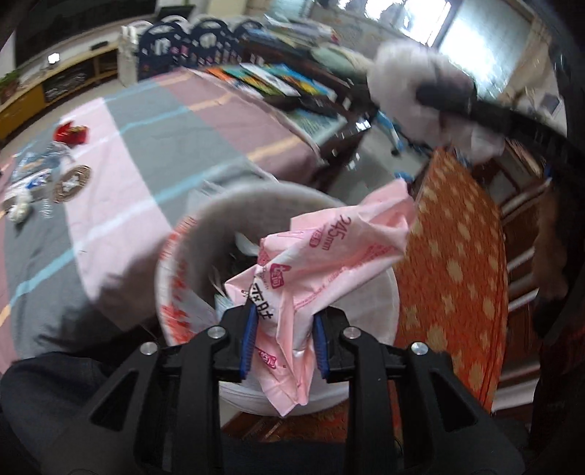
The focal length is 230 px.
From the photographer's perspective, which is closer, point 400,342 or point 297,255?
point 297,255

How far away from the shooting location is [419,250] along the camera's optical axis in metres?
0.465

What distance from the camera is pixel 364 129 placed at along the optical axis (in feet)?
1.794

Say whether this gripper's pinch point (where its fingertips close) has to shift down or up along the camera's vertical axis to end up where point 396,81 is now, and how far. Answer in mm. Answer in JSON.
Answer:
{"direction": "up", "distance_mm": 128}

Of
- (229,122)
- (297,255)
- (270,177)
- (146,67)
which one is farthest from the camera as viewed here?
(146,67)

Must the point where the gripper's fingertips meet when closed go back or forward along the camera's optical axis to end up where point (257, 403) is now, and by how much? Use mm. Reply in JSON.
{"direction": "forward", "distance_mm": 25}

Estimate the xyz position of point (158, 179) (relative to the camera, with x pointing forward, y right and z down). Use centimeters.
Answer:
(27.1, -17.3, -7.6)

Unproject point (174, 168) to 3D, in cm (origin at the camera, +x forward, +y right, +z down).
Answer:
(28.8, -15.7, -9.5)

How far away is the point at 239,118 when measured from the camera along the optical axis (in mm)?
393

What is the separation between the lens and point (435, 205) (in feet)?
1.953

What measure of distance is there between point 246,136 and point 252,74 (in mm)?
277

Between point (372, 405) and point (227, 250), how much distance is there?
12.04 inches

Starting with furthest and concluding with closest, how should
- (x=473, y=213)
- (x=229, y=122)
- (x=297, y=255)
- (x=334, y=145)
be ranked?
(x=473, y=213), (x=334, y=145), (x=229, y=122), (x=297, y=255)

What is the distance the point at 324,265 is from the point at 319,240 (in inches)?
0.43

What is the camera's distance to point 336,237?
0.085 m

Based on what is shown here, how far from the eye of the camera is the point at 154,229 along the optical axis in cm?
23.2

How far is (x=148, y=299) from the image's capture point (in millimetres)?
241

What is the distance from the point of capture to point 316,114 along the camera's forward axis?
50.2 cm

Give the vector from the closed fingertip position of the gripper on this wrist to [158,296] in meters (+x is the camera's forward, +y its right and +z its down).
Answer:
(0.056, -0.120, 0.025)

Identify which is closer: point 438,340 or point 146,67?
point 438,340

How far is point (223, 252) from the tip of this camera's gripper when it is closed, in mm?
208

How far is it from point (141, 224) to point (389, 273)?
12.52 inches

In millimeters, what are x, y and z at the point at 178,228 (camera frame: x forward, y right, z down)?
(231, -115, -7)

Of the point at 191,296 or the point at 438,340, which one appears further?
the point at 438,340

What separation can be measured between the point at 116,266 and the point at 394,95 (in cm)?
29.3

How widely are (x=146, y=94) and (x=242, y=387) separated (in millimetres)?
611

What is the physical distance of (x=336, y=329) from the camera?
7.7 centimetres
